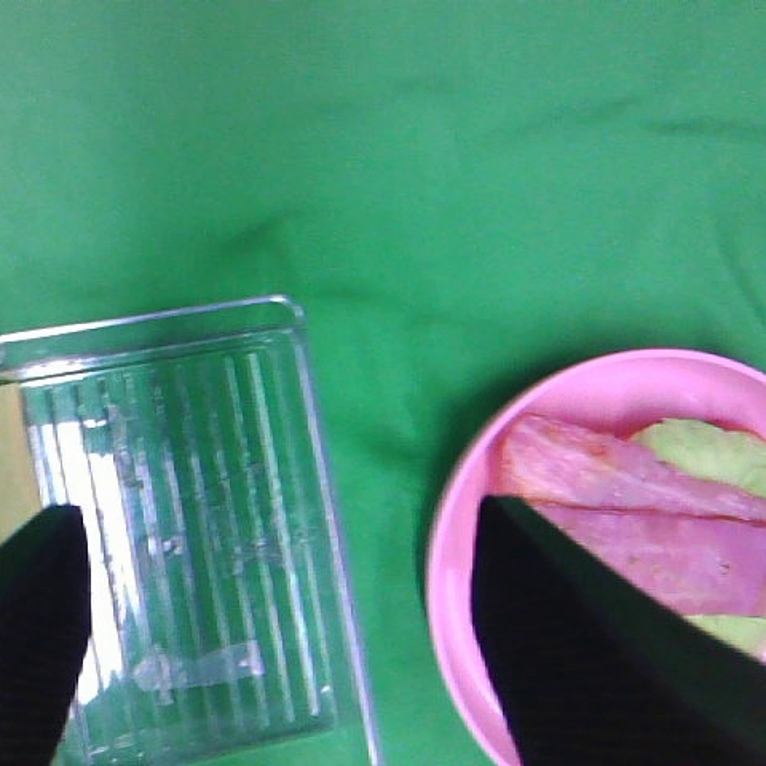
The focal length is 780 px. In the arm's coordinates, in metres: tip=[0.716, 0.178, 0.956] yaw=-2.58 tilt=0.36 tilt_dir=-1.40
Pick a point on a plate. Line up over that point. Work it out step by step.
Plate: pixel (618, 394)
Going straight down, the gripper lands at: (195, 405)
Gap right in the picture ≈ 0.190 m
Gap up in the picture ≈ 0.007 m
Picture right, in the arm's axes = (cos(yaw), sin(yaw)) = (cos(-2.58), sin(-2.58)) = (-0.846, -0.533)
Picture up, in the arm's axes = (-sin(yaw), cos(yaw)) = (0.533, -0.846)
Move = gap right · picture right + gap up · picture up = 0.190 · (-0.846, -0.533) + 0.007 · (0.533, -0.846) = (-0.157, -0.107) m
New position = tip + move = (0.716, 0.178) + (-0.157, -0.107) = (0.559, 0.071) m
Distance to move = √((-0.157)² + (-0.107)²) = 0.190 m
Lined up before moving (within 0.02 m)? 0.190 ≥ 0.02, so no
